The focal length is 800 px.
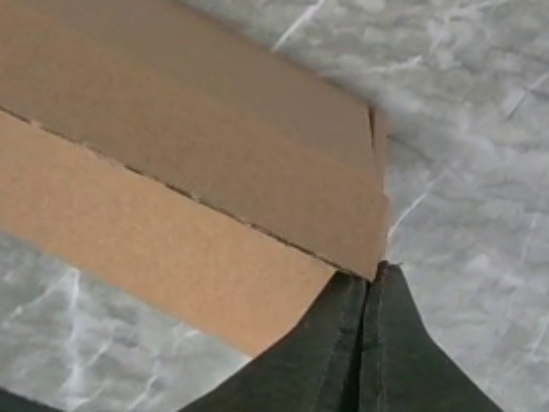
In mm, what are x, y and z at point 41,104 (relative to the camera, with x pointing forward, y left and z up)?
(167, 46, 21)

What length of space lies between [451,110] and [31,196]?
0.158m

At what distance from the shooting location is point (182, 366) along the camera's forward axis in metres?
0.334

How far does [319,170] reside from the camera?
169mm

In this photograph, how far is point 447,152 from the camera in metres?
0.284

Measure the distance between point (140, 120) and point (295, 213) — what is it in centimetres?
3.9

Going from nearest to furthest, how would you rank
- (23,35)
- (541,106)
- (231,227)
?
(231,227) → (23,35) → (541,106)

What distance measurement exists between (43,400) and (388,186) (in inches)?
6.82

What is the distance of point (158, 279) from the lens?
169 millimetres

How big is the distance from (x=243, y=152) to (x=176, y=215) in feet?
0.064

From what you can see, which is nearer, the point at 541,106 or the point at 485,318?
the point at 541,106

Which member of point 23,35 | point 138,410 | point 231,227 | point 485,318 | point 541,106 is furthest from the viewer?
point 138,410

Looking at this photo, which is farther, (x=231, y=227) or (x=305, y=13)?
(x=305, y=13)

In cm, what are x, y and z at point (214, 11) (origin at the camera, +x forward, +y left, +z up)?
(27.9, 2.0, 6.8)

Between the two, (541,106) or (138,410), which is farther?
(138,410)

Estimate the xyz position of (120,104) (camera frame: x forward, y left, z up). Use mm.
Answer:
(172, 32, 21)

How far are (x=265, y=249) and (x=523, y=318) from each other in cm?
17.8

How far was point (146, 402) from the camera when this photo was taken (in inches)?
13.51

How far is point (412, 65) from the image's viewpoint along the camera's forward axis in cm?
27.5

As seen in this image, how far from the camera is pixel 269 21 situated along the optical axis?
27.7cm

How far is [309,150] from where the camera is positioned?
0.173 meters

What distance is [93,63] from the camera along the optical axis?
0.180 meters

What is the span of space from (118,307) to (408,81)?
14.7 cm
